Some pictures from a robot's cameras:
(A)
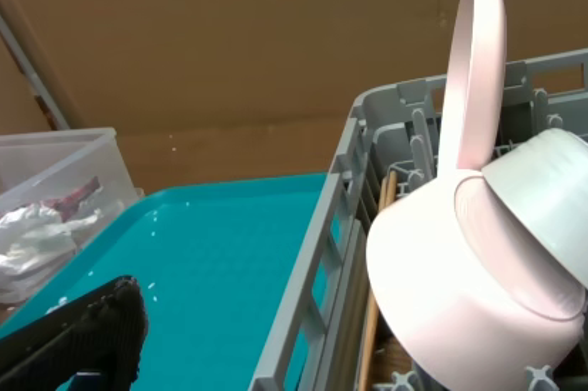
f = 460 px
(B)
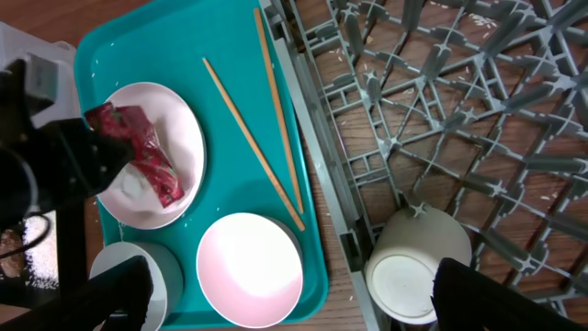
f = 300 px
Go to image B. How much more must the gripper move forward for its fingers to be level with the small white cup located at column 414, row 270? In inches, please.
approx. 3.0 inches
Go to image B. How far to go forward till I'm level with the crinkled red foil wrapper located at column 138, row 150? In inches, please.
approx. 9.6 inches
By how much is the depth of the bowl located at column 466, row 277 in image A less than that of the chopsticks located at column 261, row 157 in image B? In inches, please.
5.7 inches
